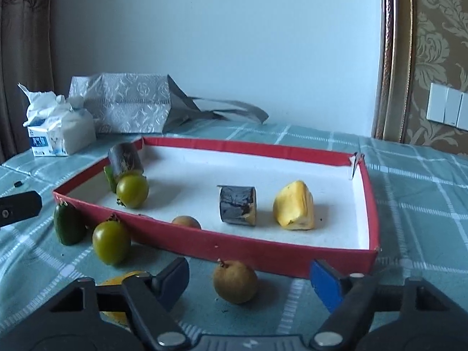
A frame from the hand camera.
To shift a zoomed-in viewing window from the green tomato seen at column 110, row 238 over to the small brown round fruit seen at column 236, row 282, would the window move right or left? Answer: right
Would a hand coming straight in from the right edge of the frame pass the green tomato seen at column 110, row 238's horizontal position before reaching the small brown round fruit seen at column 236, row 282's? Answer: no
